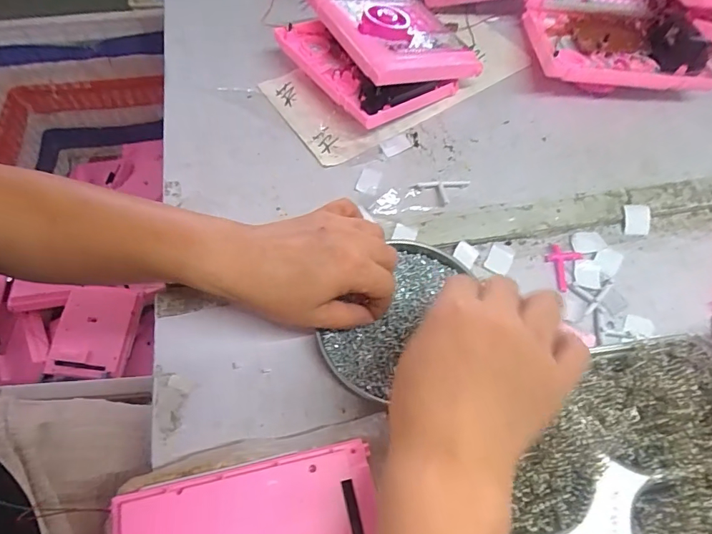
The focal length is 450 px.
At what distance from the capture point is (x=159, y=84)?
1044mm

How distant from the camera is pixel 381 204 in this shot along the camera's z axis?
0.418 m

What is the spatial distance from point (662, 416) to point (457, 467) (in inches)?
7.61

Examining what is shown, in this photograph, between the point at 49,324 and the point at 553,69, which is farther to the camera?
the point at 49,324

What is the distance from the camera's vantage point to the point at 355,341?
361mm

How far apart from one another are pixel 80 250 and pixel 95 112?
101.1cm

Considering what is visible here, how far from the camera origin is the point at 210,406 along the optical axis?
343mm

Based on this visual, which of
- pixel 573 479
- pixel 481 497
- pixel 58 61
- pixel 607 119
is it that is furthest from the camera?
pixel 58 61

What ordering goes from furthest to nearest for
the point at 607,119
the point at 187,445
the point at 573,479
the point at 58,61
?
the point at 58,61, the point at 607,119, the point at 187,445, the point at 573,479

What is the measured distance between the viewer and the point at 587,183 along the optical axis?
0.442 m

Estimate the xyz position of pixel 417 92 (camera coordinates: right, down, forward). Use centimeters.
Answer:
(5.9, -17.2, 44.9)

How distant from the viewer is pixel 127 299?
75.2 cm

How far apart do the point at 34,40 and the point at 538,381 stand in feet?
4.031

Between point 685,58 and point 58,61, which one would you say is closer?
point 685,58

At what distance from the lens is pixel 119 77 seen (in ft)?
3.331

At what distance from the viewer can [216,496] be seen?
0.264 metres

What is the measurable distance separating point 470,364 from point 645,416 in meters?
0.168

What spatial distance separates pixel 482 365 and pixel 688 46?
17.17 inches

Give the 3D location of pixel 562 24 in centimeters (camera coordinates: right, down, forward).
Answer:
(23.5, -27.8, 53.8)

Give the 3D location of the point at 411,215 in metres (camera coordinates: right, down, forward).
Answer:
(0.050, -0.048, 0.420)

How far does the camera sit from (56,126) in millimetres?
1133

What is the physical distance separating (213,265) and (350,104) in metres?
0.233

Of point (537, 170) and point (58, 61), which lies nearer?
point (537, 170)
